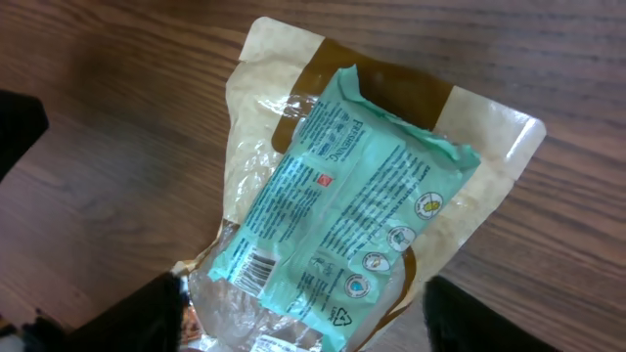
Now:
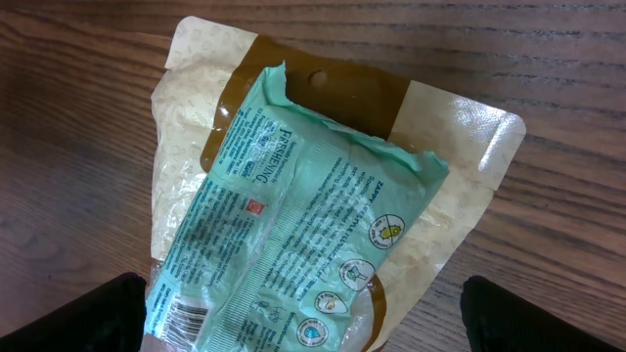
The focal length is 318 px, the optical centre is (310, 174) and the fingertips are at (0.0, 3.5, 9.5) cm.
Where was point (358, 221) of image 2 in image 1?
[407, 196]
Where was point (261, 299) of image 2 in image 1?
[318, 256]
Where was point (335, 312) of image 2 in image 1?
[378, 270]
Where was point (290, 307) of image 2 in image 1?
[340, 264]
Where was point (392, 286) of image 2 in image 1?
[422, 255]
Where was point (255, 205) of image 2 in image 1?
[325, 179]
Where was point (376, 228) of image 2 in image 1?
[421, 202]
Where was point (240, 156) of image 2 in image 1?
[318, 139]
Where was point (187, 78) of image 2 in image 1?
[261, 70]
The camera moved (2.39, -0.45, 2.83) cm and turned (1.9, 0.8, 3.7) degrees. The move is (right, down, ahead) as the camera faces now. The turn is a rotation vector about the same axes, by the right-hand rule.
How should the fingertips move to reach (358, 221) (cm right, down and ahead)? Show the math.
Match in image 1: (407, 196)
Lens distortion: small
Corrected for the turn = (407, 196) rotated by (-1.9, -0.8, -3.7) degrees = (404, 200)
Disparity in x = 404 - 358 = 46 px
Pixels from centre = 404 - 310 = 94 px
Depth = (focal length × move right - pixels from centre × move ahead) / disparity = (318 × 2.39 - 94 × 2.83) / 46 = (760.02 - 266.02) / 46 = 494 / 46 = 10.7 cm
Right of the camera = (x - centre x) × depth / focal length = (358 - 310) × 10.7 / 318 = 1.6 cm
Down from the camera = (y - centre y) × depth / focal length = (221 - 174) × 10.7 / 318 = 1.6 cm
From the fingertips = (right, down, depth) - fingertips = (1.6, 1.6, 10.7) - (0.0, 3.5, 9.5) = (1.6, -1.9, 1.2) cm
If I closed now, would that point be between the fingertips? no
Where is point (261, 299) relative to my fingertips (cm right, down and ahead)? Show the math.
Match in image 1: (318, 256)
Lens distortion: small
Corrected for the turn = (318, 256) rotated by (-1.9, -0.8, -3.7) degrees = (319, 267)
Disparity in x = 319 - 261 = 58 px
Pixels from centre = 319 - 310 = 9 px
Depth = (focal length × move right - pixels from centre × move ahead) / disparity = (318 × 2.39 - 9 × 2.83) / 58 = (760.02 - 25.47) / 58 = 734.55 / 58 = 12.7 cm
Right of the camera = (x - centre x) × depth / focal length = (261 - 310) × 12.7 / 318 = -2.0 cm
Down from the camera = (y - centre y) × depth / focal length = (299 - 174) × 12.7 / 318 = 5.0 cm
From the fingertips = (right, down, depth) - fingertips = (-2.0, 5.0, 12.7) - (0.0, 3.5, 9.5) = (-2.0, 1.5, 3.2) cm
If I closed now, would that point be between the fingertips? no
